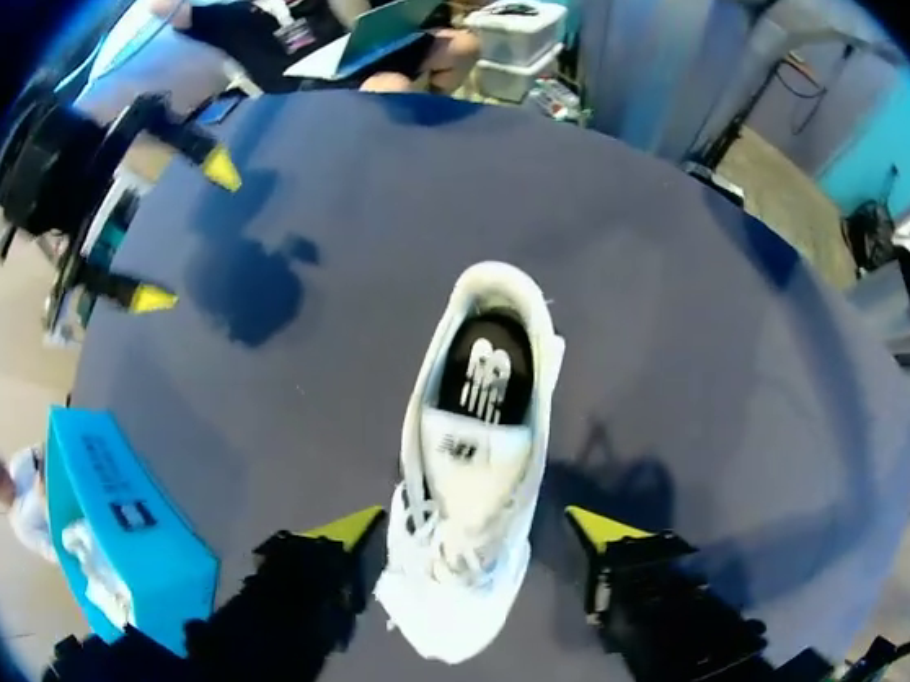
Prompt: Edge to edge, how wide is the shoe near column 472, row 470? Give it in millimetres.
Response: Maybe 77 millimetres.

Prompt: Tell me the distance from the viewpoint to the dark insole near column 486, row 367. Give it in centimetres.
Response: Somewhere near 23.7 centimetres.

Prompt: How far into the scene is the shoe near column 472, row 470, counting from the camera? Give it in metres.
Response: 0.170 metres from the camera.

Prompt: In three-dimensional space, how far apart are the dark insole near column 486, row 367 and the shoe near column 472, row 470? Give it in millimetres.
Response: I get 86 millimetres.

